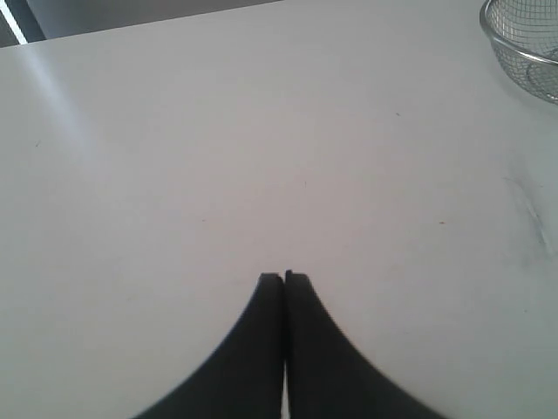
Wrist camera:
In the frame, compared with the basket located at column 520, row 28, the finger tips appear lower.
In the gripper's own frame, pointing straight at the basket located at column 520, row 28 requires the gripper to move up.
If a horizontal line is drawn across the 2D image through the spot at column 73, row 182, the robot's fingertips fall below it.
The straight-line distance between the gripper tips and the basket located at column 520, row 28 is 42.8 cm.
